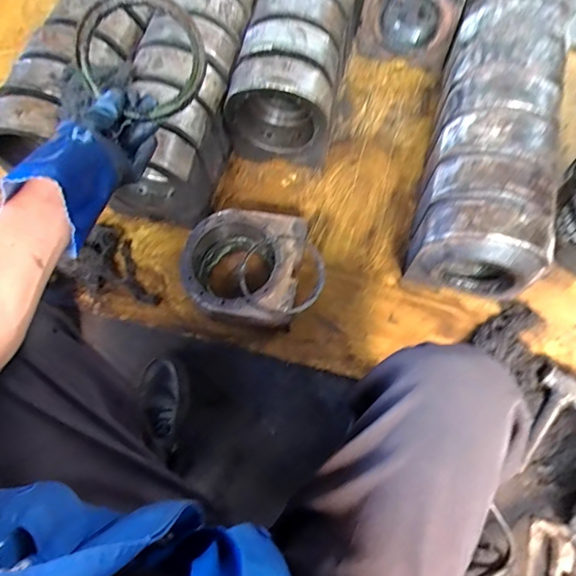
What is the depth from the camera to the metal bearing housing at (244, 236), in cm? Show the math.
Opposite edges: (181, 258), (297, 280)
Real span across the view ≈ 25.1 cm
Span in the image = √((297 - 181)² + (280 - 258)²) = 118 px
Focal length ≈ 420 px
Distance = focal length × real span / span in the image = 420 × 25.1 / 118 = 89.3 cm
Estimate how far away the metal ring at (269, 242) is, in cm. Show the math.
Opposite edges: (236, 274), (325, 274)
Real span across the view ≈ 17.7 cm
Span in the image = 325 - 236 = 89 px
Distance = focal length × real span / span in the image = 420 × 17.7 / 89 = 83.5 cm
